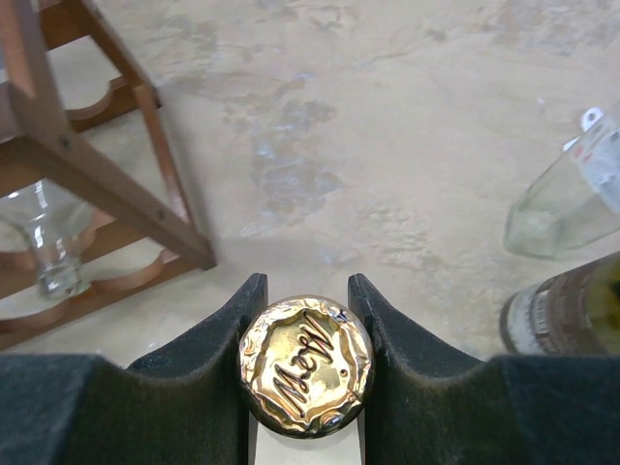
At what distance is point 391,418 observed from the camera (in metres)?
0.07

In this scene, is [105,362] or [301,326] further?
[301,326]

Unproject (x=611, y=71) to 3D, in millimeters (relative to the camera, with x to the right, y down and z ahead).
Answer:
(324, -173, 446)

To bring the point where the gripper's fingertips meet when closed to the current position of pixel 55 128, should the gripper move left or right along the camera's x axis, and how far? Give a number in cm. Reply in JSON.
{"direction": "left", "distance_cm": 12.1}

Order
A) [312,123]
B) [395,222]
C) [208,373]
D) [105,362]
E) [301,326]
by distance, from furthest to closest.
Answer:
[312,123], [395,222], [301,326], [208,373], [105,362]

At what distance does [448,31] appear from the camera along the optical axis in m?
0.48

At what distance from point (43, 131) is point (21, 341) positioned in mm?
326

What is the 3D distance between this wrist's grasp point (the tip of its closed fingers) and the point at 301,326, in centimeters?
6.1

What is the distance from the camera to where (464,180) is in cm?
42.7

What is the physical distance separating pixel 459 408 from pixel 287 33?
52.3cm

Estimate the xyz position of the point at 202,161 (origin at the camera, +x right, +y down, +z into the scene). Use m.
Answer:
(-0.117, -0.078, 0.462)

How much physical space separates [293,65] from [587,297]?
385 millimetres

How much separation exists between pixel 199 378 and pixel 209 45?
520mm

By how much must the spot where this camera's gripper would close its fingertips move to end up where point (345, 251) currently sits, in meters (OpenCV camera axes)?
(0.036, 0.001, 0.269)

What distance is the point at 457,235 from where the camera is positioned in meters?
0.41

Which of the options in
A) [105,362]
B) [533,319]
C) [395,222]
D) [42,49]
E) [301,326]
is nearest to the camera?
[105,362]

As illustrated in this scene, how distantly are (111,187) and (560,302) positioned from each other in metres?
0.28

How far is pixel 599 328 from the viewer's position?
225 millimetres

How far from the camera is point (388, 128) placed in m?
0.45

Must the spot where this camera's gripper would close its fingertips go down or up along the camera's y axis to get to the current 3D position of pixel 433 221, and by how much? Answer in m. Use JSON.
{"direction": "up", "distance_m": 0.029}

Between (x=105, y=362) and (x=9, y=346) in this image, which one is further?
(x=9, y=346)

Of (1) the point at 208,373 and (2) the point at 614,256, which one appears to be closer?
(1) the point at 208,373

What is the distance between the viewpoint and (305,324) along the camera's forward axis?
89 millimetres

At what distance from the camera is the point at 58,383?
3.4cm

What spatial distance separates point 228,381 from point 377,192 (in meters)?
0.37

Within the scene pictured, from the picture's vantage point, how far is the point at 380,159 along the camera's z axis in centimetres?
44.3

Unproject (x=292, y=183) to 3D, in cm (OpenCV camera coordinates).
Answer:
(-1.9, -5.1, 44.4)
